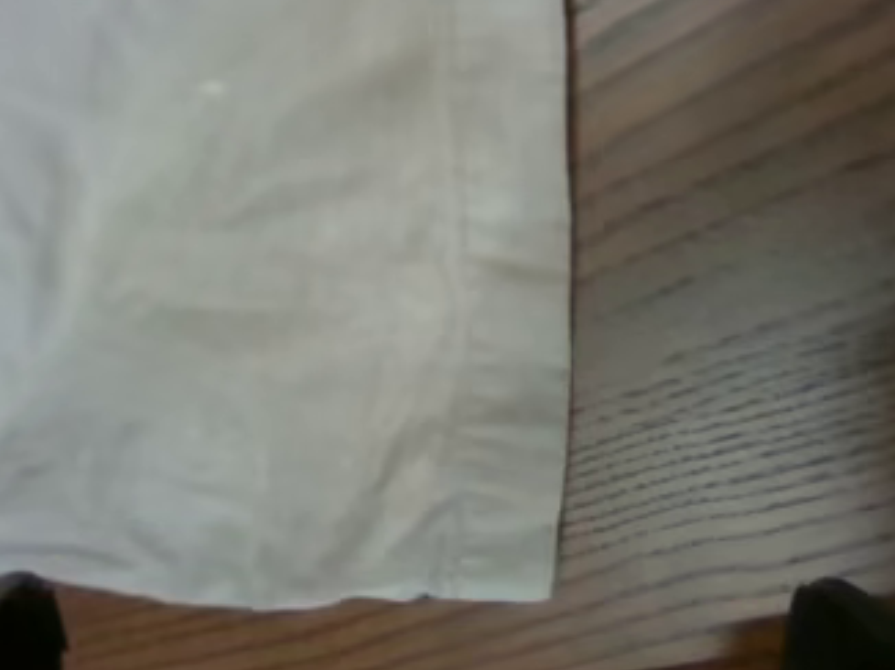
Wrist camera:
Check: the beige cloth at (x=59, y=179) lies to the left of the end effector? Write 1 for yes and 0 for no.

1

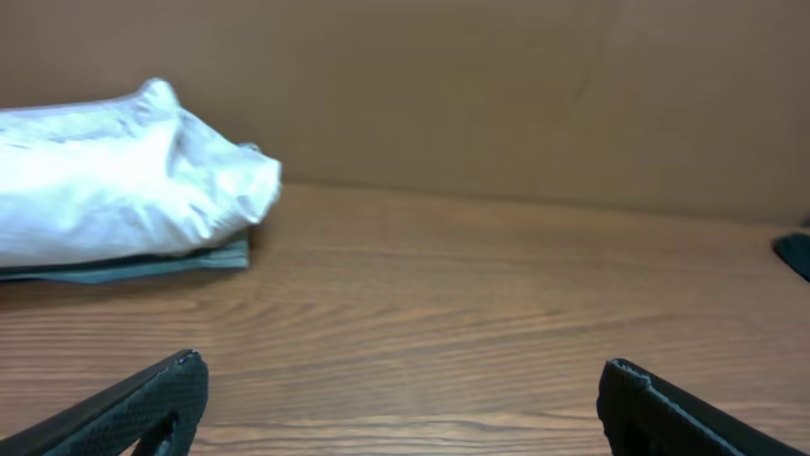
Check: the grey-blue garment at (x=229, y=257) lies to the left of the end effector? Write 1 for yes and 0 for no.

1

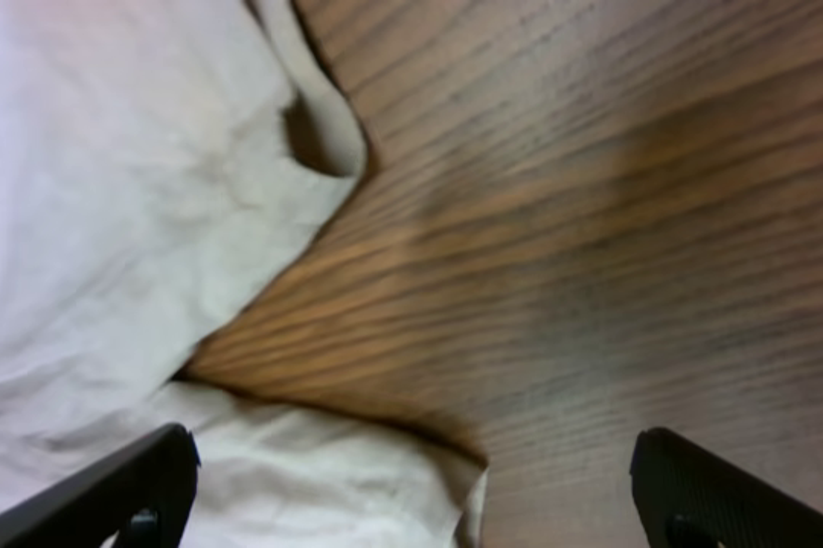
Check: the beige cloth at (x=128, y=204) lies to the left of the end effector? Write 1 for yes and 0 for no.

1

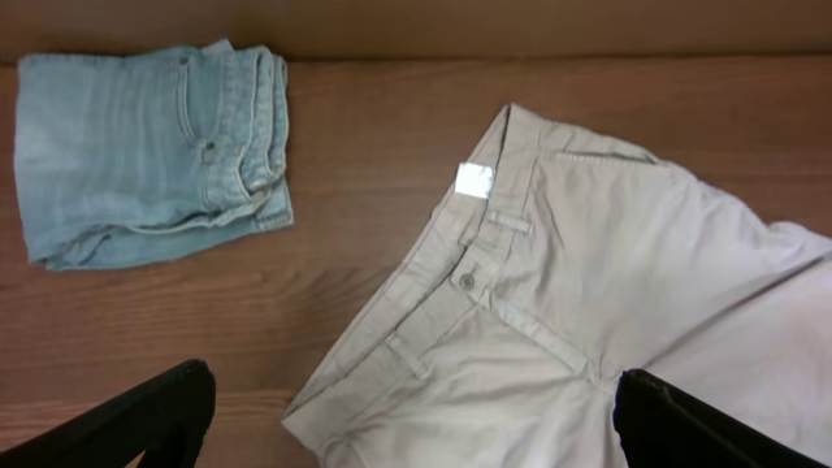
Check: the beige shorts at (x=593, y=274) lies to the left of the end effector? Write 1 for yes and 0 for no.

0

